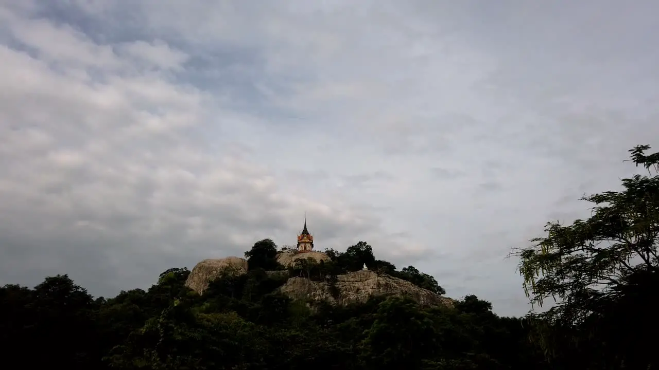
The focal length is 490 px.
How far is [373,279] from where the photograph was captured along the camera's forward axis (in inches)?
2911

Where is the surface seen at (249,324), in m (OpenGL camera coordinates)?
(-6.49, -11.32, -39.56)

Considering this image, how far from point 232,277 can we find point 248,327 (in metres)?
40.6

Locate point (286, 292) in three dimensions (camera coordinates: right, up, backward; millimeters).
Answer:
(-6272, -15661, -71250)

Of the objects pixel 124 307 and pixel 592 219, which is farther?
pixel 124 307

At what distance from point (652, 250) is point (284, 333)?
2760cm

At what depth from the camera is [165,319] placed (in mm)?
22406

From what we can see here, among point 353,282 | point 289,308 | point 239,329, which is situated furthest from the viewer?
point 353,282

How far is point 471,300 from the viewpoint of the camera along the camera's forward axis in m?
57.2

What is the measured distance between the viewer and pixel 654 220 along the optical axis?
13.3m

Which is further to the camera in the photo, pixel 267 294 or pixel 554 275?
pixel 267 294

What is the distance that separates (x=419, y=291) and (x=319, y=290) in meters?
14.6

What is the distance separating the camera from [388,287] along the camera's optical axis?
71.9 meters

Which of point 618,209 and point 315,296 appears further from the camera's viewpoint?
point 315,296

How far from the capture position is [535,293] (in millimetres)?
15789

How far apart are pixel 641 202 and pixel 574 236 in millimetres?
2047

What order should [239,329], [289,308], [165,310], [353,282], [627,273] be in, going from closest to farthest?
[627,273], [165,310], [239,329], [289,308], [353,282]

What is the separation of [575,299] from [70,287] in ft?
89.7

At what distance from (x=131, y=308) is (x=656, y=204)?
3746 cm

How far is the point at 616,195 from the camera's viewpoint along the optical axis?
49.2 ft

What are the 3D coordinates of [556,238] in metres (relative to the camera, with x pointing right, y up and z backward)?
(7.19, -1.70, -15.48)

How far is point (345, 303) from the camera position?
2761 inches

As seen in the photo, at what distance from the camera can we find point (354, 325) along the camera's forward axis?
43750 mm
